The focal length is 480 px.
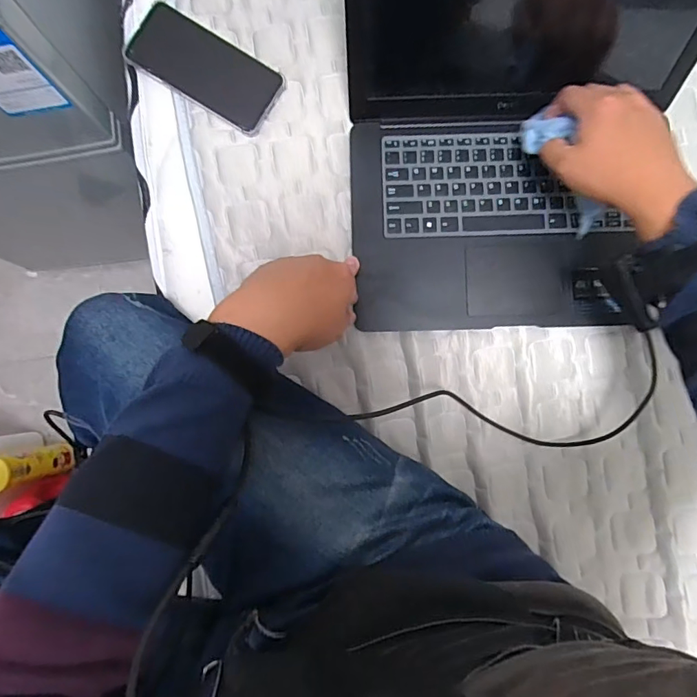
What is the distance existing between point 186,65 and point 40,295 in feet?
2.30

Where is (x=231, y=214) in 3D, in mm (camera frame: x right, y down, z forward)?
(-130, -149, 539)

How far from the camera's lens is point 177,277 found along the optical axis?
1.779 ft

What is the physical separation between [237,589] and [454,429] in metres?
0.27

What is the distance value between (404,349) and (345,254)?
0.409ft

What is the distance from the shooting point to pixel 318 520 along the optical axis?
0.40 meters

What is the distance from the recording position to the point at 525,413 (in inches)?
21.06

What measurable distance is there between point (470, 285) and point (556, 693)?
1.249ft

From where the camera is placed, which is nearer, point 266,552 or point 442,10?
point 266,552

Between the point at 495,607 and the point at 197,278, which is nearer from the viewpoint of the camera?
the point at 495,607

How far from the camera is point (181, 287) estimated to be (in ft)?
1.77

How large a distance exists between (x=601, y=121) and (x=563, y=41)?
0.15 metres

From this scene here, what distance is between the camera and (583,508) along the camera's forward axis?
1.729 feet

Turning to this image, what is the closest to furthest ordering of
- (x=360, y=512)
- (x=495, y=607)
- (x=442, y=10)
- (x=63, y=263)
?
1. (x=495, y=607)
2. (x=360, y=512)
3. (x=442, y=10)
4. (x=63, y=263)

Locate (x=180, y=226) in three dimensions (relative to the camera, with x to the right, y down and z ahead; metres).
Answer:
(-0.188, -0.137, 0.544)

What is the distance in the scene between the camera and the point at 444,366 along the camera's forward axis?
0.54 m

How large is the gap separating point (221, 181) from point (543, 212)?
35.7 centimetres

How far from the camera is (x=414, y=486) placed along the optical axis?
426mm

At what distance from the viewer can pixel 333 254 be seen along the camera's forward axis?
1.768ft

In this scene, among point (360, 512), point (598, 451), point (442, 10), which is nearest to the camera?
point (360, 512)

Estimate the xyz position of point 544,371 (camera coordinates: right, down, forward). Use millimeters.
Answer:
(218, 25, 531)

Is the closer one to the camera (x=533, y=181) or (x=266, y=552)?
(x=266, y=552)

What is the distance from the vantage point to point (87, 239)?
1051 millimetres
